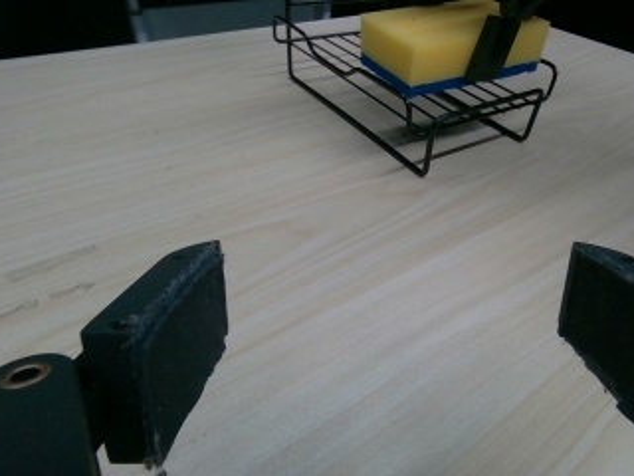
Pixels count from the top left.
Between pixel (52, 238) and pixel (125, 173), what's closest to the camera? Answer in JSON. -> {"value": "pixel (52, 238)"}
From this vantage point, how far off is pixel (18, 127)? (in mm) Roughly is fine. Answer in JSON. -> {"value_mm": 338}
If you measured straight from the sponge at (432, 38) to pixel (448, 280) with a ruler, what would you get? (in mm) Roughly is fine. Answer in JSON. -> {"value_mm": 146}
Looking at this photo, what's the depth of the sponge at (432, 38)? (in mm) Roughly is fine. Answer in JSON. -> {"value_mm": 253}
